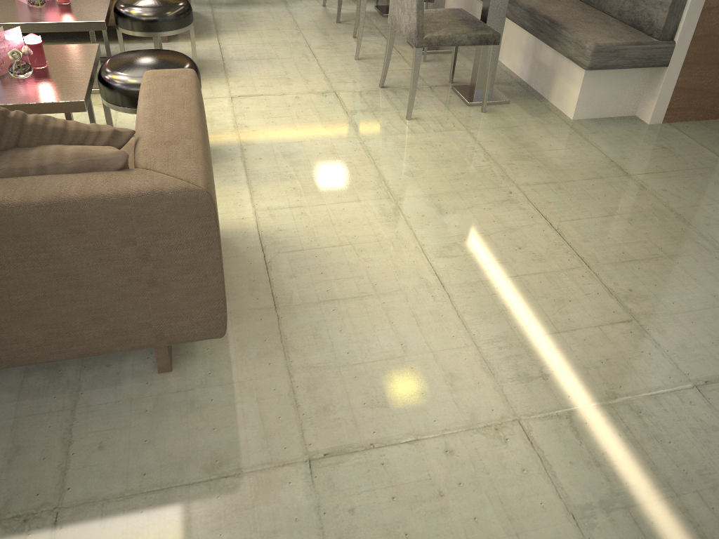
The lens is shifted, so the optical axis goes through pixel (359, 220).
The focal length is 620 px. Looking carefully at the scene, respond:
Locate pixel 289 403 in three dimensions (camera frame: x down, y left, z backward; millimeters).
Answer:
(506, 194, -1722)

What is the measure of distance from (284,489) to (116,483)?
15.9 inches

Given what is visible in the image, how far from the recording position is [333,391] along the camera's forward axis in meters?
1.76

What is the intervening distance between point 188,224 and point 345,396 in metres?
0.66

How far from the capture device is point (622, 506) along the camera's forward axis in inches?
59.6

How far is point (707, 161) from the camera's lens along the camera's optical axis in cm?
308

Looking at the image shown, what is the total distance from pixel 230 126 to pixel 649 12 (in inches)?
87.5

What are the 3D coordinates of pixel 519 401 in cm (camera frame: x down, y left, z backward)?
(52, -46, -177)

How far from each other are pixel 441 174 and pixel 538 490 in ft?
5.14

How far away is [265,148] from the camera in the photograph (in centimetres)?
296

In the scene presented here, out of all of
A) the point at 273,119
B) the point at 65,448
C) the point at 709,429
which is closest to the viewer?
the point at 65,448

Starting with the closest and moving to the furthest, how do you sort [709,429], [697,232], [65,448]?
[65,448], [709,429], [697,232]

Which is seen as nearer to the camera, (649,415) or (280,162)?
(649,415)

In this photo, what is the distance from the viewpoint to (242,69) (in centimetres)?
378

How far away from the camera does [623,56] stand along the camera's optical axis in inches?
123

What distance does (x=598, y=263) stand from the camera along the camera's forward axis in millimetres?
2330

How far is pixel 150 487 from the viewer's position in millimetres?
1493

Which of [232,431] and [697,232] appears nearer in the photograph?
[232,431]

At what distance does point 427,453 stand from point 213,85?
258cm

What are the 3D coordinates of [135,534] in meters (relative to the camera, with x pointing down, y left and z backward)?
(0.71, 0.50, -1.40)

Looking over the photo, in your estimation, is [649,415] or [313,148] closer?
[649,415]

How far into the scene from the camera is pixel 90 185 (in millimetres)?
1433

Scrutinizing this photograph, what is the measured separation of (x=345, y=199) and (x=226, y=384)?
1061 mm
